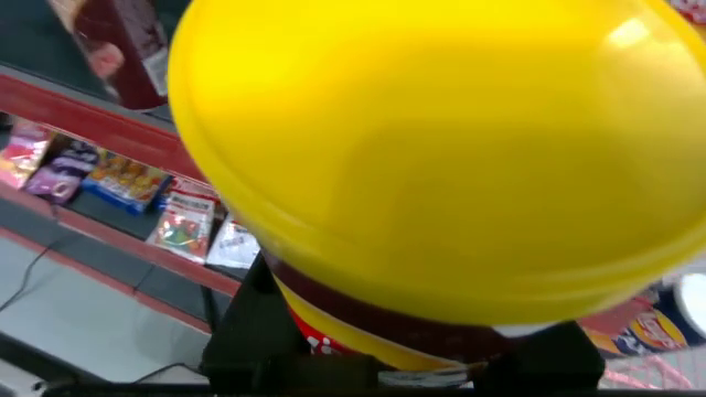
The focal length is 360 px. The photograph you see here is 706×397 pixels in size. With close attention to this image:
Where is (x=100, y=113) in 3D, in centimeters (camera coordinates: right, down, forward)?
(-21.8, -7.6, 31.3)

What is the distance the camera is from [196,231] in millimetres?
697

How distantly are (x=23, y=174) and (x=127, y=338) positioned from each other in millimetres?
537

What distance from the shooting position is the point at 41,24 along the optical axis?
1.261ft

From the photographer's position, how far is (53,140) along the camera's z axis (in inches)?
32.20

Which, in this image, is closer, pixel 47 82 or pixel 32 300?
pixel 47 82

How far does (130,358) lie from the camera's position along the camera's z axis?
3.392 ft

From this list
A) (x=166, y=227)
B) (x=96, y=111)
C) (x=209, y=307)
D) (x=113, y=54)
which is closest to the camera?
(x=113, y=54)

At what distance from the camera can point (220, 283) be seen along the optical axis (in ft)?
2.269

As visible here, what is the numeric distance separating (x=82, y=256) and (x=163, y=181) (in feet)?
2.024

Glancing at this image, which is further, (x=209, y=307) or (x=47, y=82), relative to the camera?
(x=209, y=307)

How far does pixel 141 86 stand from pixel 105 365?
1.084 m

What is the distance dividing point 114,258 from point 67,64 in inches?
37.45

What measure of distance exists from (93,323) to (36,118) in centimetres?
98.2

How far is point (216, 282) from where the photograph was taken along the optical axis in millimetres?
694

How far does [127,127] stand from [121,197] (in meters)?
0.502

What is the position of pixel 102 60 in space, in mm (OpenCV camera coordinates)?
(-176, -99, 254)

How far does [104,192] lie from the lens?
737mm

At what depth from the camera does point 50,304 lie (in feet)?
3.637

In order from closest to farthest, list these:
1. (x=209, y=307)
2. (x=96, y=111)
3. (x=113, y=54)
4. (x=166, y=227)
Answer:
(x=113, y=54) → (x=96, y=111) → (x=166, y=227) → (x=209, y=307)

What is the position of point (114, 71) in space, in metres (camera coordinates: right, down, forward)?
(-0.172, -0.093, 0.260)

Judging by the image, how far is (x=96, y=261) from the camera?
3.647 ft

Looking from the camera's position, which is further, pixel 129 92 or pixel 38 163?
pixel 38 163
